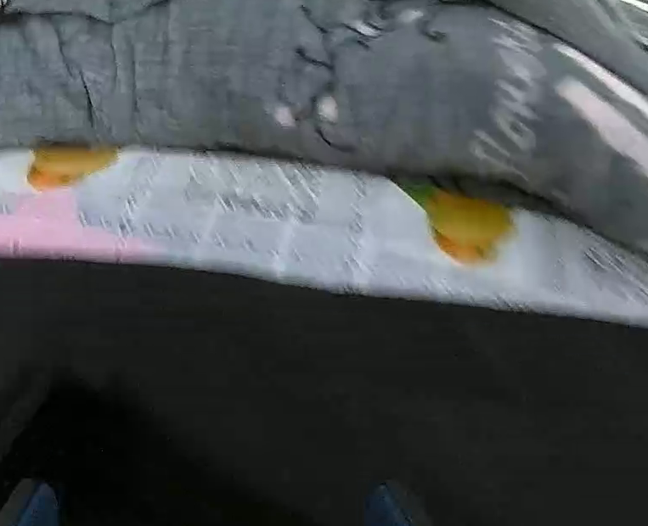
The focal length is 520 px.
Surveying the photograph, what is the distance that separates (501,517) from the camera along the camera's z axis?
0.181 m

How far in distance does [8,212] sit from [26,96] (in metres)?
0.099

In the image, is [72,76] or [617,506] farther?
[72,76]

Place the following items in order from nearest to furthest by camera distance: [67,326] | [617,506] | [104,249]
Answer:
[617,506] < [67,326] < [104,249]

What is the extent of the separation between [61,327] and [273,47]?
0.216m

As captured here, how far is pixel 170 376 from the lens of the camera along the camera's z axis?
21.2 centimetres

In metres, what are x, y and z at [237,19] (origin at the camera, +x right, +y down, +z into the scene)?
(-0.050, -0.165, 0.321)

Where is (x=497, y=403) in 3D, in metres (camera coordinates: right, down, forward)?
(0.082, 0.061, 0.228)

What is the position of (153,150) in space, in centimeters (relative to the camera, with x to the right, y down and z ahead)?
(-11.3, -8.0, 34.0)

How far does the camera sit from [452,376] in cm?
23.7

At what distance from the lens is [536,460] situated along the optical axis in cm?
20.5

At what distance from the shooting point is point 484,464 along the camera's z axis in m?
0.200

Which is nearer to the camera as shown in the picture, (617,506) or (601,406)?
(617,506)

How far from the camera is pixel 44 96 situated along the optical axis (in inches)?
12.87

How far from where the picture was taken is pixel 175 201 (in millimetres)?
310

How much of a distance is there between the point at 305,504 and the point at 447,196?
225mm

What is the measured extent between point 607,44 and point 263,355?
30.5 centimetres

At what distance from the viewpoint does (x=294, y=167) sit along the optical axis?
1.104ft

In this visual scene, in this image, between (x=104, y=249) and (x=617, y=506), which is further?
(x=104, y=249)

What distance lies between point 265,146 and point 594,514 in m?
0.276

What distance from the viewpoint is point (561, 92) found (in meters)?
0.278

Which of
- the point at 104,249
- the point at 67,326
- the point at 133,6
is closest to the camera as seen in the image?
the point at 67,326

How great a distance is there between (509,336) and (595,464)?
0.083 meters
